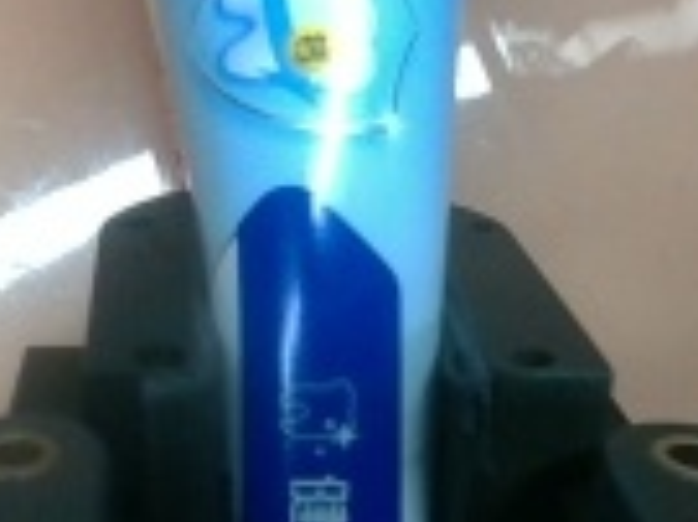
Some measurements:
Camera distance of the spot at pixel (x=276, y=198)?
about 0.091m
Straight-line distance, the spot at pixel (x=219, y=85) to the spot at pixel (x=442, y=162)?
about 0.020m
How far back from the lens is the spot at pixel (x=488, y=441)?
about 0.086m
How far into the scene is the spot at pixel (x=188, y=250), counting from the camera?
about 0.104m
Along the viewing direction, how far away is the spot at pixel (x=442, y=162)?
about 0.098m
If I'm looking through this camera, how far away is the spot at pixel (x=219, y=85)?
about 0.094m
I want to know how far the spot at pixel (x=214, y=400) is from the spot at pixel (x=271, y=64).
about 0.027m
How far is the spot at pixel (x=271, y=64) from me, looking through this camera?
about 0.092m
